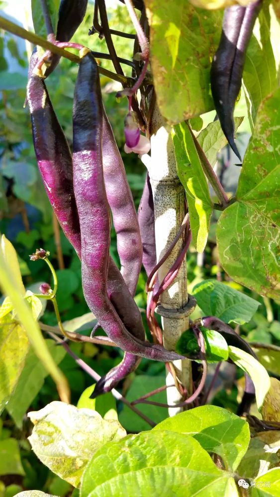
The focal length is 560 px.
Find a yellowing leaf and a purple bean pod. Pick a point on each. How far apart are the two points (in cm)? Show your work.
Yellowing leaf: pixel (70, 438), depth ≈ 29.2 cm
Purple bean pod: pixel (67, 205), depth ≈ 24.4 cm
Difference in the image plane ≈ 11.9 cm
Depth difference = 29.2 − 24.4 = 4.8 cm
Total distance = √(difference in the image plane² + depth difference²) = √(11.9² + 4.8²) = 12.8 cm
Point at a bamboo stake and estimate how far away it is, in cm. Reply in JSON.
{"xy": [163, 239], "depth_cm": 30.8}
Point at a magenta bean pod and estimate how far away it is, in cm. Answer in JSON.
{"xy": [98, 212], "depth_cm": 23.2}
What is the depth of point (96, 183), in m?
0.23
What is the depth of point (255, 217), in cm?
25.3
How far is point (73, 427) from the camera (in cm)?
29.5
